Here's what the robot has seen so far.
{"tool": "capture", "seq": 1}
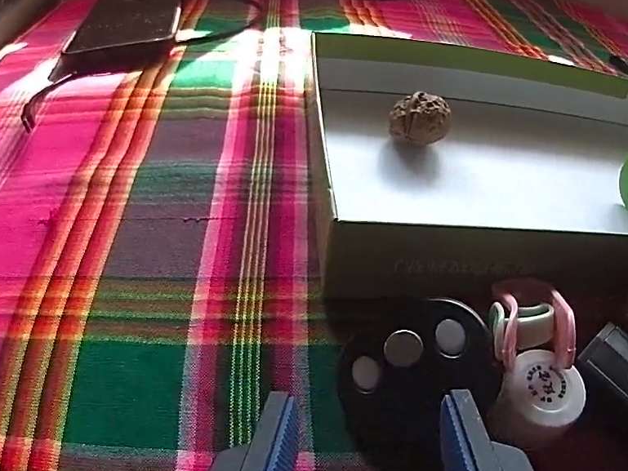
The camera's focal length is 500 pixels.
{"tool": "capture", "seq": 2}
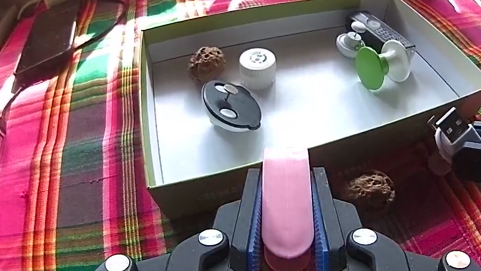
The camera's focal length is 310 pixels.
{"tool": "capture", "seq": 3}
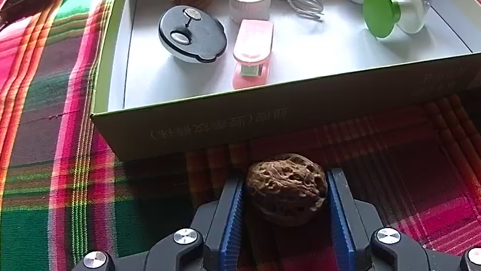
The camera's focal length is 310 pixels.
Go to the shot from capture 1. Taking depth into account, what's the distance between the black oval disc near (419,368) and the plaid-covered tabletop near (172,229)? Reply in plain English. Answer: Between the black oval disc near (419,368) and the plaid-covered tabletop near (172,229), the distance is 10.9 cm.
